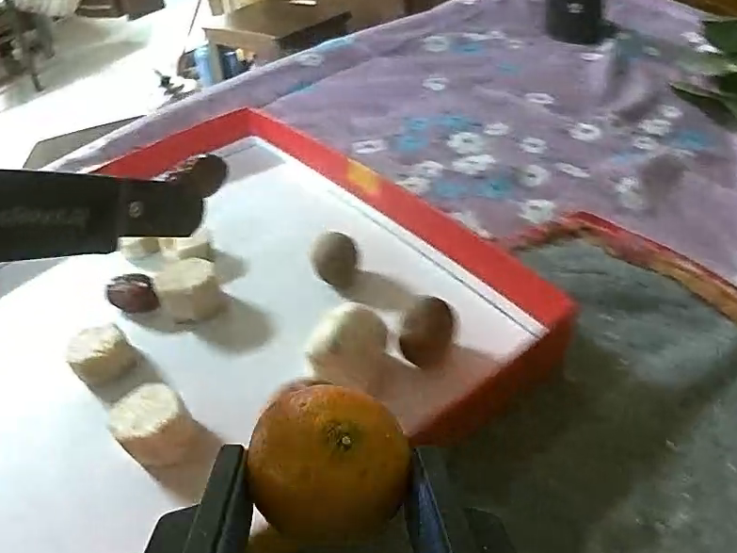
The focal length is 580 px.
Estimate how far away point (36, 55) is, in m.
3.07
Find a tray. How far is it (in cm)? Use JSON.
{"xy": [17, 496], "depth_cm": 20.0}
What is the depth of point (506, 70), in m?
0.42
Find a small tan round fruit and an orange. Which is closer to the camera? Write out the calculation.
Small tan round fruit: at (424, 333), depth ≈ 21.3 cm
Orange: at (325, 462), depth ≈ 10.3 cm
Depths: 10.3 < 21.3
Closer to the camera: orange
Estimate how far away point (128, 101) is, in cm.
230.4
